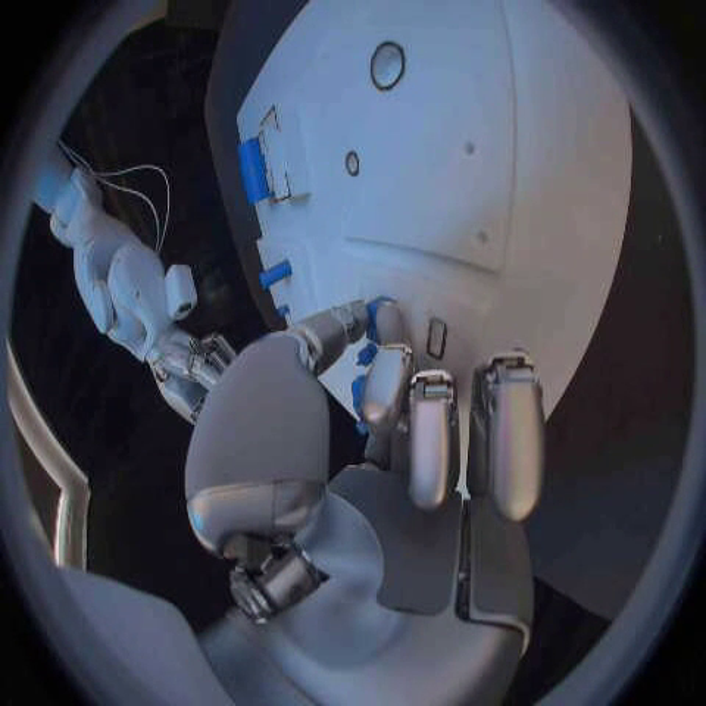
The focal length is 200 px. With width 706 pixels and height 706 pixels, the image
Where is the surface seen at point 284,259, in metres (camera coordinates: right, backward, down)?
(-0.100, -0.257, -0.104)

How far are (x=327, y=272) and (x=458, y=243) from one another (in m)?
0.128

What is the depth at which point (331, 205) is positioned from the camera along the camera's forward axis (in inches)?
5.40

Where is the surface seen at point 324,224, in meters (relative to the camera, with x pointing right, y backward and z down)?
(-0.027, -0.155, -0.087)

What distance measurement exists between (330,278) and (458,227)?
0.129 m

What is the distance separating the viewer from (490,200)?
0.204ft

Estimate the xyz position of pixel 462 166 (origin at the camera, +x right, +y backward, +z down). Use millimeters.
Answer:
(44, -63, -62)

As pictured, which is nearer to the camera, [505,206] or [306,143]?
[505,206]

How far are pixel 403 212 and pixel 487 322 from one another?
0.208 ft

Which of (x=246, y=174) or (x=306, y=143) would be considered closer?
(x=306, y=143)

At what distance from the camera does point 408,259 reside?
0.359 ft

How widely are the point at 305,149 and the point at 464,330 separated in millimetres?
162

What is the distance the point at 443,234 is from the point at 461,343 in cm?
4.9

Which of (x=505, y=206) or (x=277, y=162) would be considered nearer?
(x=505, y=206)

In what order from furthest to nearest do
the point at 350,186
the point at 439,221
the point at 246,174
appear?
1. the point at 246,174
2. the point at 350,186
3. the point at 439,221

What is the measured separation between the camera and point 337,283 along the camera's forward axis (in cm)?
17.9

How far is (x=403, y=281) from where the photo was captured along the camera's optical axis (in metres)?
0.119

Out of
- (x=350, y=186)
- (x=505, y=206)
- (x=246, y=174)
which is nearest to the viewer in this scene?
(x=505, y=206)

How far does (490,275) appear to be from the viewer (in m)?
0.077

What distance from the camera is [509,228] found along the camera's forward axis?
6.2cm

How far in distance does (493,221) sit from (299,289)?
0.231 m

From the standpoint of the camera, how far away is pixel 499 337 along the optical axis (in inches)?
3.43

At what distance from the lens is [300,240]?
7.84 inches
